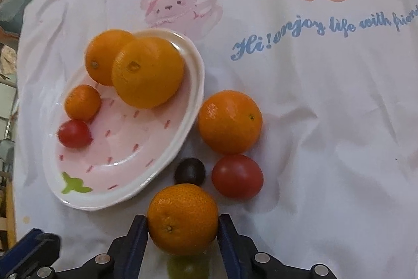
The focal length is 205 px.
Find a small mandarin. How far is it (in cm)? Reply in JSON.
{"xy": [82, 103], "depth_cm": 18.9}
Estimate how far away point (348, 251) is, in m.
0.09
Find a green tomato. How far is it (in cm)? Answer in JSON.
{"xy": [188, 271], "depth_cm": 11.8}
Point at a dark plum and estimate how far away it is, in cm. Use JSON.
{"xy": [190, 170], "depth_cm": 14.0}
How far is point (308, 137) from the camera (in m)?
0.11
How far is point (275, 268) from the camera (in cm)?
7.0
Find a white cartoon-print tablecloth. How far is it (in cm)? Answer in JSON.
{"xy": [340, 147], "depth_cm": 10.4}
